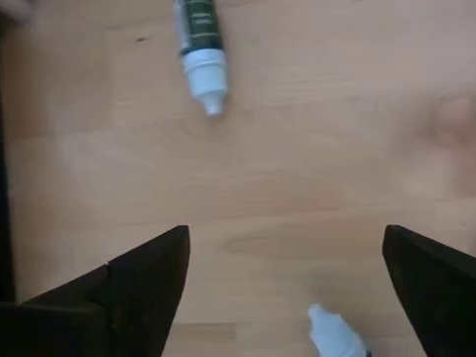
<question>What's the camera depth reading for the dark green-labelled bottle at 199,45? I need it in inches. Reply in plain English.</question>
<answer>From the lens, the dark green-labelled bottle at 199,45 is about 5.1 inches away.</answer>
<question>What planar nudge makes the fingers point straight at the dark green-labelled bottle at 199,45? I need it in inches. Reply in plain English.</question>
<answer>To point right at the dark green-labelled bottle at 199,45, I need to shift 1.1 inches to the left and 2.5 inches up.</answer>
